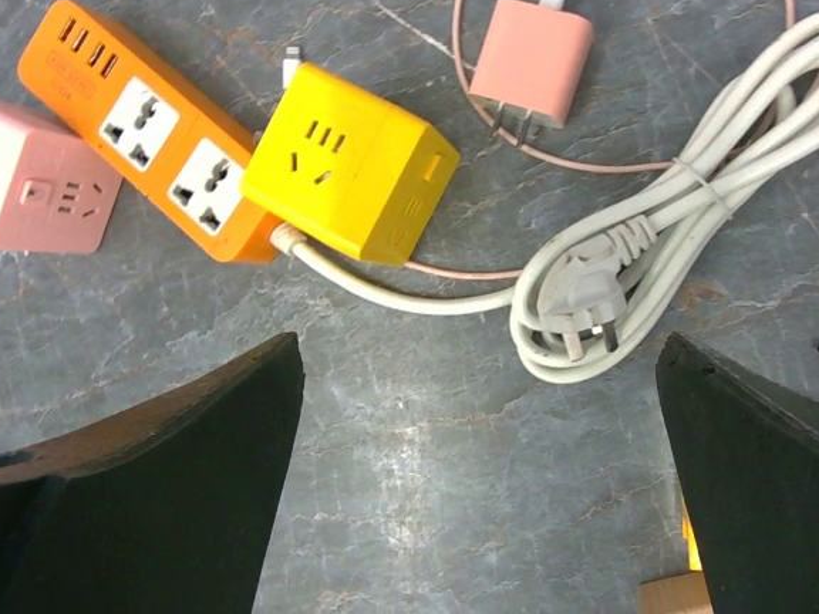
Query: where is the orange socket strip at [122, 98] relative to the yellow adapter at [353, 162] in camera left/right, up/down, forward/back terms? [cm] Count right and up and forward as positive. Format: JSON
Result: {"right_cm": -12.2, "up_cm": 4.1, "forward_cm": 5.8}
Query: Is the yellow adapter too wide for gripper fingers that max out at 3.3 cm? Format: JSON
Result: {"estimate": true}
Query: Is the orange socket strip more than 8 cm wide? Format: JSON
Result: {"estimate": false}
